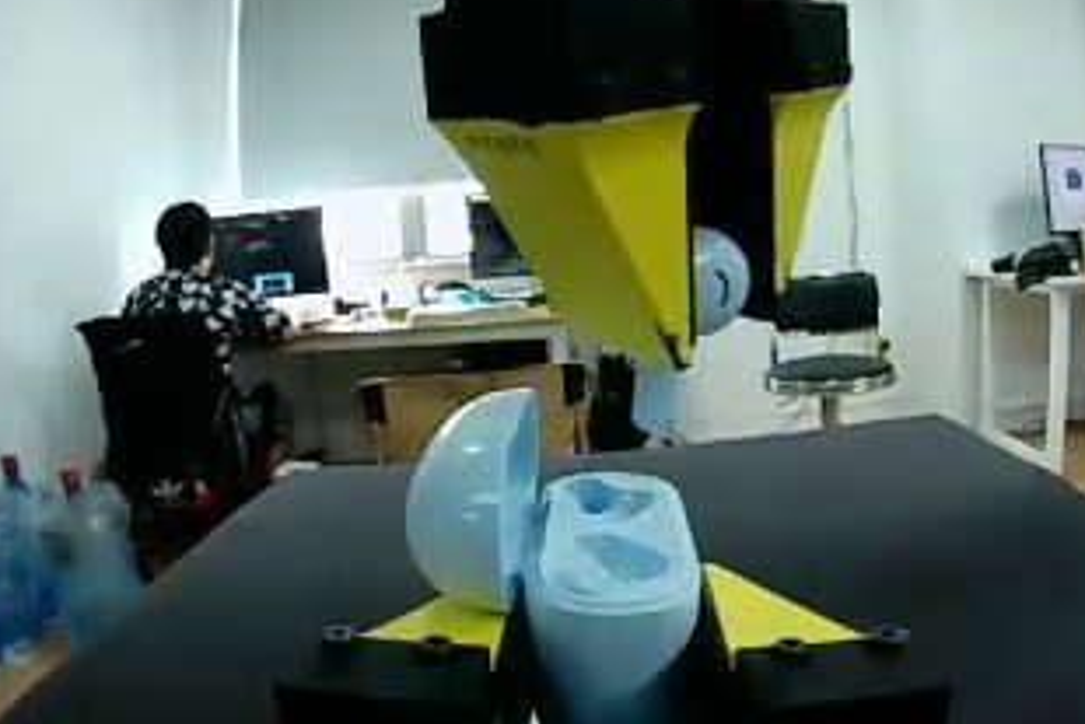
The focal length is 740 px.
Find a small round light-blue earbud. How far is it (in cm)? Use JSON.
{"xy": [715, 281], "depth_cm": 10.1}
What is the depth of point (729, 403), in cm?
290.8
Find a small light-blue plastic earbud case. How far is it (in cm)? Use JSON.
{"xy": [607, 613], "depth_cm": 8.9}
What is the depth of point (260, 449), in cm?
209.1
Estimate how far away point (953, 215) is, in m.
2.704
